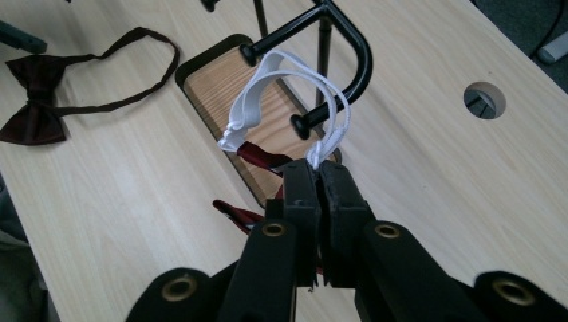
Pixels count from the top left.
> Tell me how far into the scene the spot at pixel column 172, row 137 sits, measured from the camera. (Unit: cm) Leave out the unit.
33.9
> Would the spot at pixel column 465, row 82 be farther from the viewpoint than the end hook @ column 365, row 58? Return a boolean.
true
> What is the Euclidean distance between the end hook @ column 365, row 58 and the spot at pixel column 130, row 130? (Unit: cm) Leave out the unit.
29.9
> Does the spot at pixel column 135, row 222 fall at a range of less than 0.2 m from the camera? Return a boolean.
false
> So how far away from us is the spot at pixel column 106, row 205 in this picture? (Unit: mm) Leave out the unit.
320
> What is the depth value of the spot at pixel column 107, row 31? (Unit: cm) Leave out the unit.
38.0
